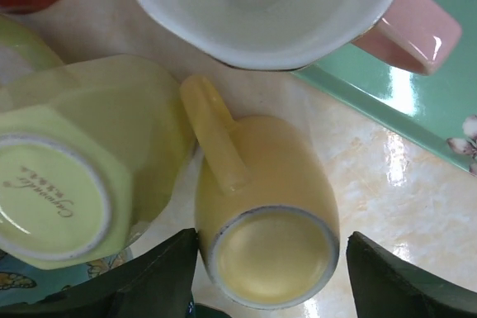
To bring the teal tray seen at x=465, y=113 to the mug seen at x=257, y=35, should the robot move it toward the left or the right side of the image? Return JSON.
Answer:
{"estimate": "left"}
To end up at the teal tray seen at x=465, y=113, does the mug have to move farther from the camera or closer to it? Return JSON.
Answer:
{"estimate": "farther"}
